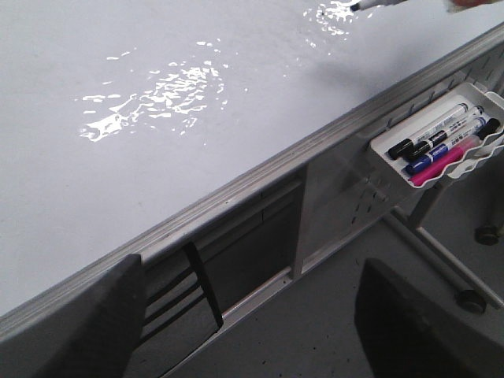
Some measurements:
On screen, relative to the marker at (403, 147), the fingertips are lower.
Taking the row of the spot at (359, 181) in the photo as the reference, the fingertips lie below it.
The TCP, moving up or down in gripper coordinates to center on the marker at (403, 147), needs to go 7.5 centimetres down.
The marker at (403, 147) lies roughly 44.4 centimetres from the fingertips.
